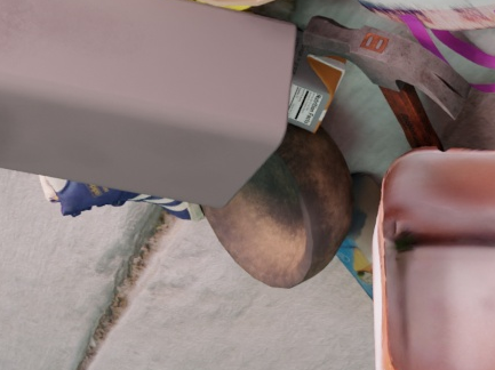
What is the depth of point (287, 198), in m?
0.873
